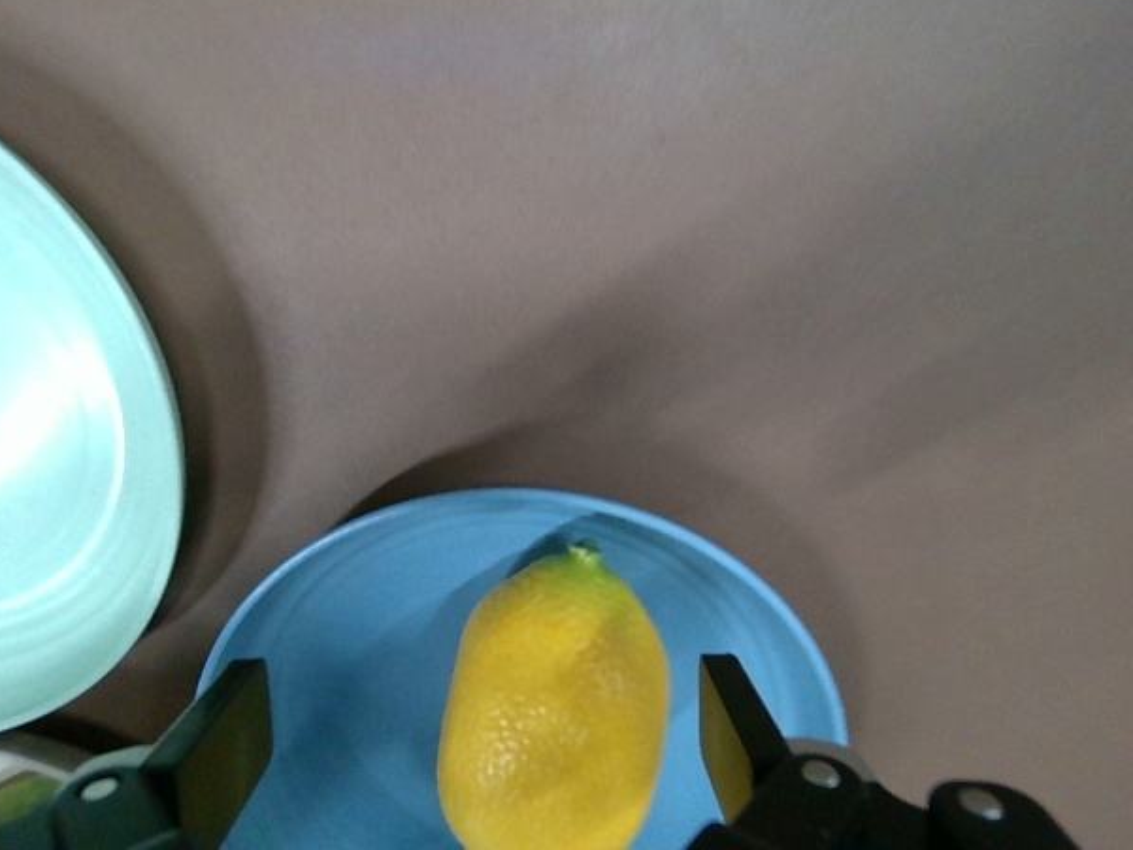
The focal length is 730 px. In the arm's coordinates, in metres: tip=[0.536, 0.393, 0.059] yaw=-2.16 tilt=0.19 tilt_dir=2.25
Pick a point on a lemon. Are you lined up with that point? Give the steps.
Lemon: pixel (558, 709)
Going straight down, the gripper lands at: (506, 548)
Gap right in the image ≈ 0.016 m
Gap up in the image ≈ -0.020 m
Image right, in the arm's axes = (cos(yaw), sin(yaw)) = (cos(-2.16), sin(-2.16)) = (-0.556, -0.831)
Image up, in the arm's axes = (-sin(yaw), cos(yaw)) = (0.831, -0.556)
Move = gap right × image right + gap up × image up = 0.016 × (-0.556, -0.831) + (-0.020) × (0.831, -0.556) = (-0.026, -0.002) m
Target = tip + move = (0.536, 0.393) + (-0.026, -0.002) = (0.510, 0.391) m
Distance to move = √((-0.026)² + (-0.002)²) = 0.026 m
Lined up (within 0.02 m)? 0.026 ≥ 0.02, so no
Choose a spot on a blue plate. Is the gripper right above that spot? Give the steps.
Blue plate: pixel (351, 634)
Going straight down, the gripper lands at: (506, 548)
Gap right in the image ≈ -0.051 m
Gap up in the image ≈ -0.034 m
Image right, in the arm's axes = (cos(yaw), sin(yaw)) = (cos(-2.16), sin(-2.16)) = (-0.556, -0.831)
Image up, in the arm's axes = (-sin(yaw), cos(yaw)) = (0.831, -0.556)
Move = gap right × image right + gap up × image up = -0.051 × (-0.556, -0.831) + (-0.034) × (0.831, -0.556) = (0.000, 0.061) m
Target = tip + move = (0.536, 0.393) + (0.000, 0.061) = (0.536, 0.454) m
Distance to move = √(0.000² + 0.061²) = 0.061 m
Lined up (within 0.02 m)? 0.061 ≥ 0.02, so no
